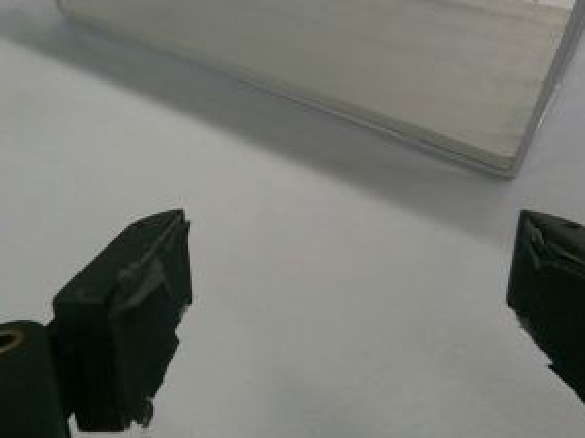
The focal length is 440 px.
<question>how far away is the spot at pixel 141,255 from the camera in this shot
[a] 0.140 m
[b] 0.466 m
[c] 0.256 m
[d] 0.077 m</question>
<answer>[d] 0.077 m</answer>
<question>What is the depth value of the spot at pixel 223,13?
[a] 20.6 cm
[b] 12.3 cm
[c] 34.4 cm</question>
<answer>[c] 34.4 cm</answer>
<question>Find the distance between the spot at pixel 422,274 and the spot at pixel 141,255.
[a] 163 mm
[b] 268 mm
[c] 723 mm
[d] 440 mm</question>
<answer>[a] 163 mm</answer>
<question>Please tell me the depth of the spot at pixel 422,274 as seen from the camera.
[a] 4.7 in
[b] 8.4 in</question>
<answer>[b] 8.4 in</answer>
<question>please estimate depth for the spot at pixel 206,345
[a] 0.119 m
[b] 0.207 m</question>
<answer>[b] 0.207 m</answer>
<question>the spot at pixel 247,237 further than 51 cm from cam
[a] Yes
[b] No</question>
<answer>[b] No</answer>
